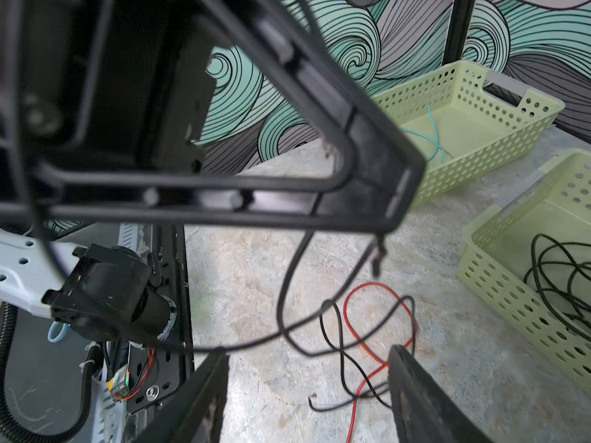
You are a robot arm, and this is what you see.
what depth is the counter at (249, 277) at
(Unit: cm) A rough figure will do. 40
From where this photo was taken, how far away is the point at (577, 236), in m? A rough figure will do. 0.33
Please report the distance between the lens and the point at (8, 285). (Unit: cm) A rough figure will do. 24
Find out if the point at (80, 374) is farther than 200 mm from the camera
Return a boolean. True
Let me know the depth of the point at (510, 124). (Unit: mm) 429
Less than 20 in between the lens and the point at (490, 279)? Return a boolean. True
